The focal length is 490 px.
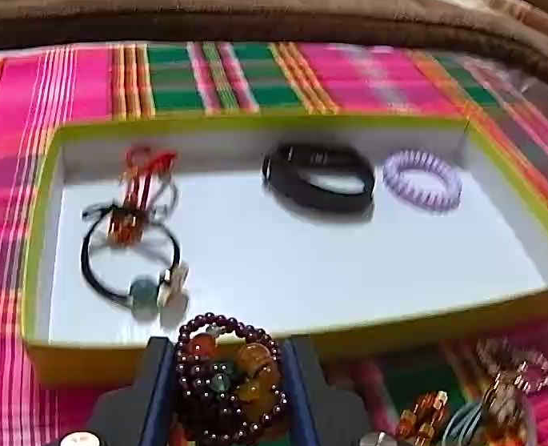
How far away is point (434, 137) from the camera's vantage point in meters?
0.329

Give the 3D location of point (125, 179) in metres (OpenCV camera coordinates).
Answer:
(-0.086, -0.025, 0.276)

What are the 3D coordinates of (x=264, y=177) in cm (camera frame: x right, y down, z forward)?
(-0.5, -2.6, 28.6)

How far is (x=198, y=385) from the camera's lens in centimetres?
10.4

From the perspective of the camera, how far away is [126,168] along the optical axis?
28.1cm

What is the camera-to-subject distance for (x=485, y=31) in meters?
0.623

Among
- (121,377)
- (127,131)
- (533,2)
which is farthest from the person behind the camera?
(533,2)

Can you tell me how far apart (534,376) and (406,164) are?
16.2 cm

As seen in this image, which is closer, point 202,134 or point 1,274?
point 1,274

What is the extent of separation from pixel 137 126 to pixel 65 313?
12.0cm

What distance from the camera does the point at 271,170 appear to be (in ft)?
0.920

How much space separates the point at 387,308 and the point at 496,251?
3.72 inches

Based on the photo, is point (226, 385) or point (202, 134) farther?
point (202, 134)

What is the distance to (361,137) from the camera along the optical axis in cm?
31.5

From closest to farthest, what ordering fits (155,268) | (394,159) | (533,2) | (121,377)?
(121,377)
(155,268)
(394,159)
(533,2)

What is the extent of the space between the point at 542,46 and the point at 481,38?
0.489 ft

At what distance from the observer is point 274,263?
0.805ft

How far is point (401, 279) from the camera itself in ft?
0.822

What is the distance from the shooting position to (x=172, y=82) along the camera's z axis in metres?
0.368

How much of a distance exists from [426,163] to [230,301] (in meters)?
0.176

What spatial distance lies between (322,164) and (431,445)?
0.179 m

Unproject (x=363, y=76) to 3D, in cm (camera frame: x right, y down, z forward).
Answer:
(8.1, -12.9, 42.0)
